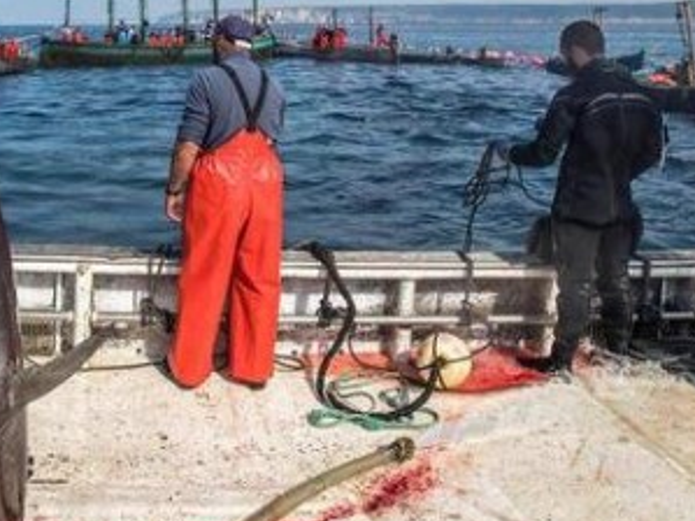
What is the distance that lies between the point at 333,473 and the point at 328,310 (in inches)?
68.4

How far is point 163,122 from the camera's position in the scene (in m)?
30.6

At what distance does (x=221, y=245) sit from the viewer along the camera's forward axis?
5030mm

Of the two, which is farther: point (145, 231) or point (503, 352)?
point (145, 231)

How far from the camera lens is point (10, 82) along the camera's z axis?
44719 millimetres

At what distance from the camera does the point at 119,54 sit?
52.3 meters

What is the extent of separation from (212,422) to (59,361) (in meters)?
1.67

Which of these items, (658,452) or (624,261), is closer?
(658,452)

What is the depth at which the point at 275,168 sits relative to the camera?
16.8ft

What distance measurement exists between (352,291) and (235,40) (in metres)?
1.71

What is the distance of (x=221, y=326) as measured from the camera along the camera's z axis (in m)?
5.66

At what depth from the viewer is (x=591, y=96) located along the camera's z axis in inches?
219

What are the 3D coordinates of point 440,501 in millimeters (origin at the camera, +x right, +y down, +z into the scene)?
(389, 1016, 4192)

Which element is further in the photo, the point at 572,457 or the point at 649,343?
the point at 649,343

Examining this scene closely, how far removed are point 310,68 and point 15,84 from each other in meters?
17.2

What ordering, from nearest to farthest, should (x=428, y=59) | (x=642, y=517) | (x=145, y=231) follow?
1. (x=642, y=517)
2. (x=145, y=231)
3. (x=428, y=59)

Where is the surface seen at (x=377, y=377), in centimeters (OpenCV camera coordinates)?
(17, 66, 559)

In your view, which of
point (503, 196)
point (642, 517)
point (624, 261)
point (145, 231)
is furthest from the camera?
point (503, 196)

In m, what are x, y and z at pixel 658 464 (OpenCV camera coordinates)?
(1.44, 0.94, 4.67)

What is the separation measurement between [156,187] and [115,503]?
630 inches

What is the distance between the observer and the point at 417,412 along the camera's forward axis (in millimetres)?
5113

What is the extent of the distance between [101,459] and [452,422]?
1767 mm

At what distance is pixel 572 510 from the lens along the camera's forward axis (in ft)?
13.8
